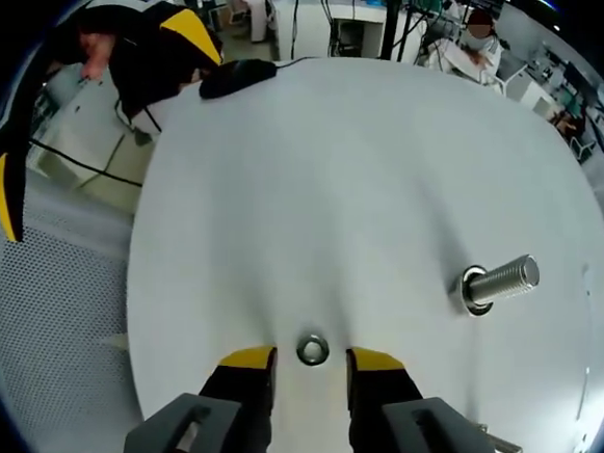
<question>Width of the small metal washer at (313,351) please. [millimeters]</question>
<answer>19 millimeters</answer>
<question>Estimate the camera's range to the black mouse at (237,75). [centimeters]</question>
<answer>20.2 centimeters</answer>
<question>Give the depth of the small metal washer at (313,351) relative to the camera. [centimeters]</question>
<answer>12.2 centimeters</answer>
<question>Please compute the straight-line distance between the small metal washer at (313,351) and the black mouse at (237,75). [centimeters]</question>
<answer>30.7 centimeters</answer>
